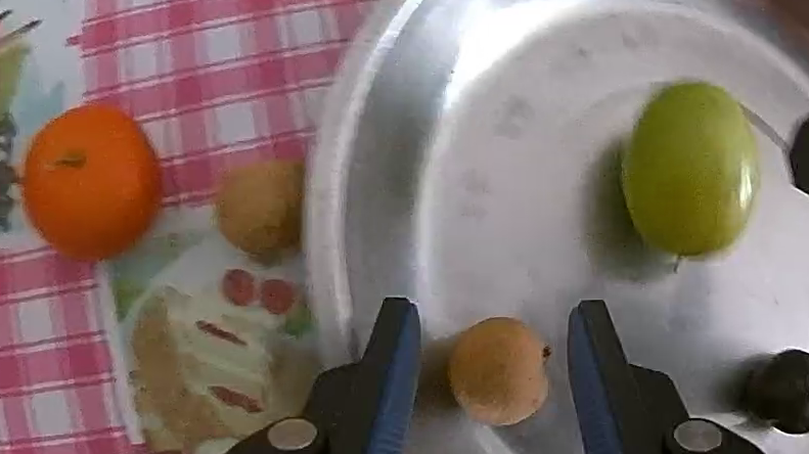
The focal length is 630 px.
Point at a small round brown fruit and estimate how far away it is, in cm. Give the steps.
Position in the image: (495, 366)
Endpoints: (448, 368), (545, 373)
Span in the image = sqrt((545 - 448)^2 + (373 - 368)^2) = 97 px
Physical span ≈ 2.3 cm
Distance from the camera = focal length * physical span / span in the image = 630 * 2.3 / 97 = 14.9 cm
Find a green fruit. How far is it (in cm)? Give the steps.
Position in the image: (688, 157)
Endpoints: (689, 82), (689, 257)
Span in the image = 257 - 82 = 175 px
Physical span ≈ 4.9 cm
Distance from the camera = focal length * physical span / span in the image = 630 * 4.9 / 175 = 17.6 cm
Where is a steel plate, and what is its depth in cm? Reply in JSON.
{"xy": [489, 93], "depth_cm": 18.8}
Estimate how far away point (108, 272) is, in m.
0.147
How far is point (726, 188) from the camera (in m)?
0.161
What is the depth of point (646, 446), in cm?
7.6
